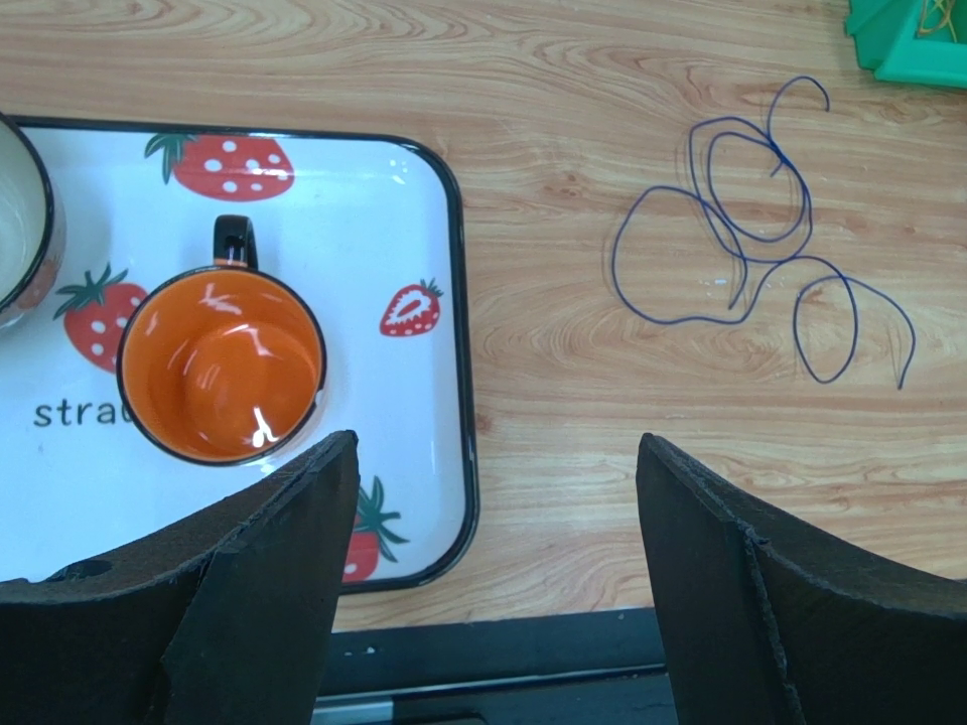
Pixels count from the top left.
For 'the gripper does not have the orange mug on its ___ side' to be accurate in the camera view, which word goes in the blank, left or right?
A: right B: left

A

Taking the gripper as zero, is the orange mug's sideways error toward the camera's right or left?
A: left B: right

A

